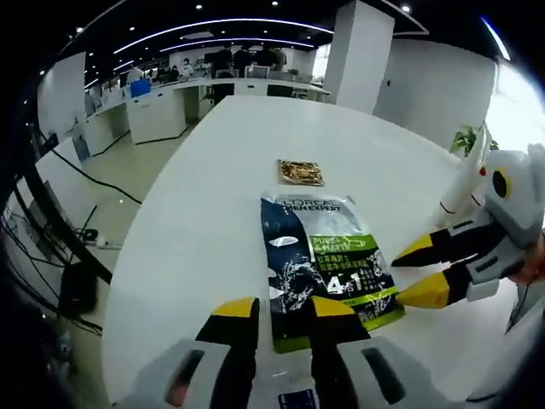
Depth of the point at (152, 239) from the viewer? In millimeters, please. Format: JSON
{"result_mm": 142}
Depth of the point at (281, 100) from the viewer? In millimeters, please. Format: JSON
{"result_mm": 690}
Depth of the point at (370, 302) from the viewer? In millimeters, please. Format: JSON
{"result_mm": 125}
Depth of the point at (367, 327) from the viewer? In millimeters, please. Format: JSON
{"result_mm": 110}
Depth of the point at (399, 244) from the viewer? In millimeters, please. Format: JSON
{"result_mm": 174}
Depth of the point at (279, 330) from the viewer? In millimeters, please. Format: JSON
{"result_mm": 106}
